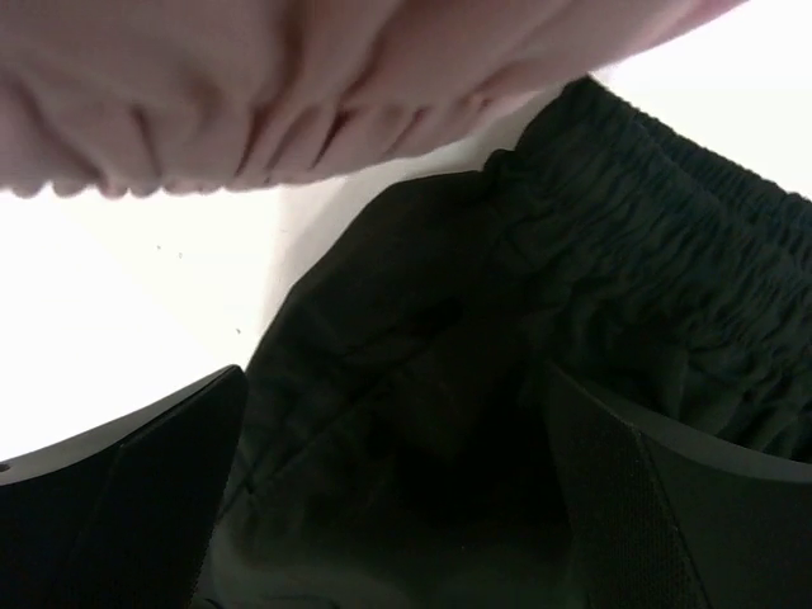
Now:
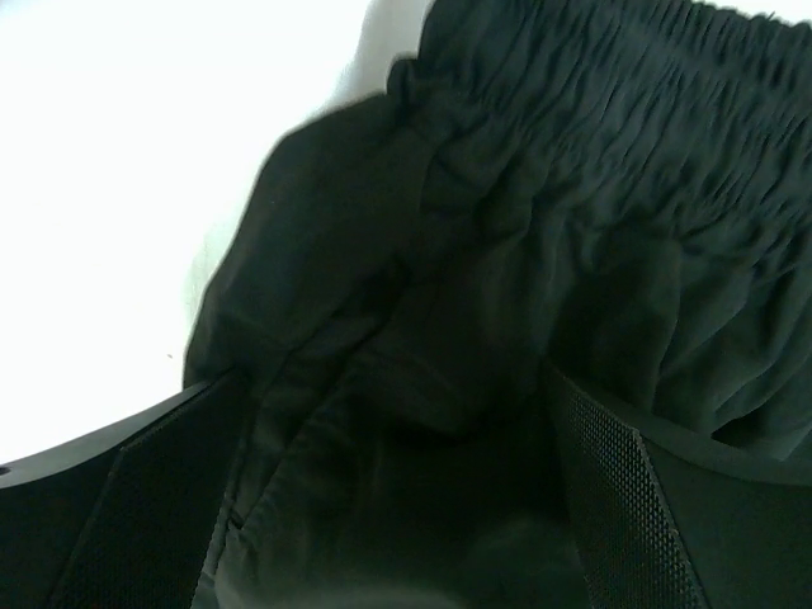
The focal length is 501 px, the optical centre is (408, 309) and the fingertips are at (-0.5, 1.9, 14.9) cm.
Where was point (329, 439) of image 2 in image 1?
[343, 443]
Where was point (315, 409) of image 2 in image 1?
[343, 412]
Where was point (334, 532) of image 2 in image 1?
[320, 524]
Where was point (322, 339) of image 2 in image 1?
[370, 351]
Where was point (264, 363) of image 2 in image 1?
[316, 360]
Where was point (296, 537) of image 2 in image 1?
[292, 516]
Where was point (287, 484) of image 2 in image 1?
[299, 469]
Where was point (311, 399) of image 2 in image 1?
[342, 402]
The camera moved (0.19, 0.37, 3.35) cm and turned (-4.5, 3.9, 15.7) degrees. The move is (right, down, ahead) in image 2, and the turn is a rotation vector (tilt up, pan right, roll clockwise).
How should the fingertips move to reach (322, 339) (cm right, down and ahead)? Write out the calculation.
In image 1: (370, 351)
Lens distortion: small
With the camera's turn undone = (370, 351) rotated by (4.5, -3.9, -15.7) degrees = (344, 326)
Shift in x = 344 − 322 = 22 px
Pixels from centre = 344 − 408 = -64 px
Depth = (focal length × move right − pixels from centre × move ahead) ÷ shift = (501 × 0.19 − (-64) × 3.35) ÷ 22 = (95.19 − (-214.4)) ÷ 22 = 309.59 ÷ 22 = 14.1 cm
Right of the camera = (x − centre x) × depth ÷ focal length = (322 − 408) × 14.1 ÷ 501 = -2.4 cm
Down from the camera = (y − centre y) × depth ÷ focal length = (339 − 309) × 14.1 ÷ 501 = 0.8 cm
Offset = (right, down, depth) − fingertips = (-2.4, 0.8, 14.1) − (-0.5, 1.9, 14.9) = (-1.9, -1.1, -0.8) cm
Between the fingers? maybe
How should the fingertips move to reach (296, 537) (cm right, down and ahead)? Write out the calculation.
In image 1: (292, 516)
Lens distortion: small
With the camera's turn undone = (292, 516) rotated by (4.5, -3.9, -15.7) degrees = (315, 502)
Shift in y = 502 − 537 = -35 px
Pixels from centre = 502 − 309 = 193 px
Depth = (focal length × move down − pixels from centre × move ahead) ÷ shift = (501 × 0.37 − 193 × 3.35) ÷ (-35) = (185.37 − 646.55) ÷ (-35) = -461.18 ÷ (-35) = 13.2 cm
Right of the camera = (x − centre x) × depth ÷ focal length = (296 − 408) × 13.2 ÷ 501 = -3.0 cm
Down from the camera = (y − centre y) × depth ÷ focal length = (537 − 309) × 13.2 ÷ 501 = 6.0 cm
Offset = (right, down, depth) − fingertips = (-3.0, 6.0, 13.2) − (-0.5, 1.9, 14.9) = (-2.5, 4.1, -1.7) cm
Between the fingers? maybe
